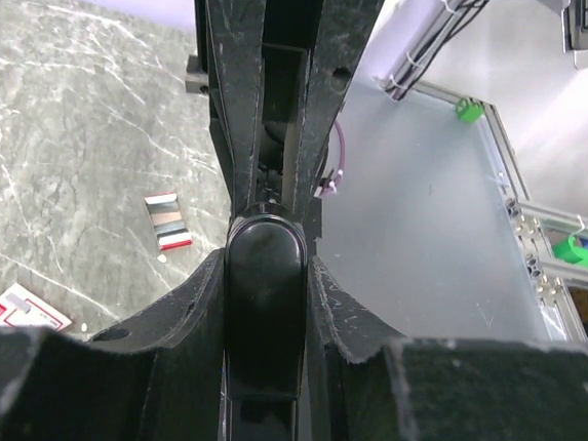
At what distance from the camera does the spot at (475, 104) appear? I need it in centimeters.
84.3 centimetres

what depth is the spot at (343, 158) at
I need it in centimeters.
64.3 centimetres

How much distance separates the camera from the spot at (534, 236)? I need it in centimeters.
73.2 centimetres

Need to know the nearer one: the spot at (199, 204) or the spot at (532, 333).
the spot at (199, 204)

